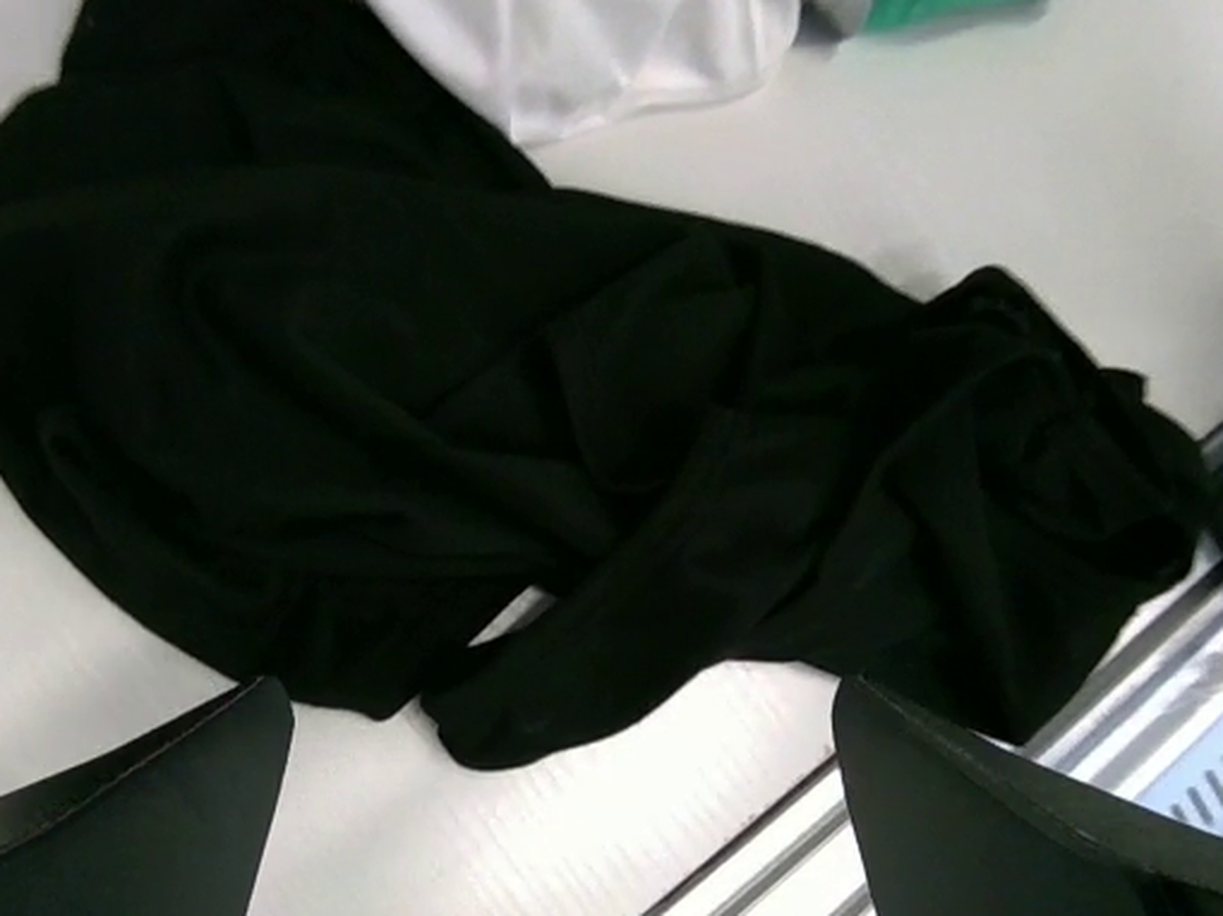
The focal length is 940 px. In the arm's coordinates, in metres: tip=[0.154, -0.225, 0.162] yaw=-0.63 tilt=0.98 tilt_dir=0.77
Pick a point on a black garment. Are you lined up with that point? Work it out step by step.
Black garment: pixel (327, 382)
Where the gripper would land if lowered straight down: (457, 681)
Error right in the image ≈ -0.039 m
Error up in the image ≈ 0.082 m
Image right, in the arm's axes = (cos(yaw), sin(yaw)) = (cos(-0.63), sin(-0.63)) = (0.808, -0.589)
Image up, in the arm's axes = (-sin(yaw), cos(yaw)) = (0.589, 0.808)
Move = error right × image right + error up × image up = -0.039 × (0.808, -0.589) + 0.082 × (0.589, 0.808) = (0.017, 0.089) m
Goal = tip + move = (0.154, -0.225) + (0.017, 0.089) = (0.171, -0.136) m
Length of the move = √(0.017² + 0.089²) = 0.091 m
Lined up (within 0.02 m)? 0.091 ≥ 0.02, so no
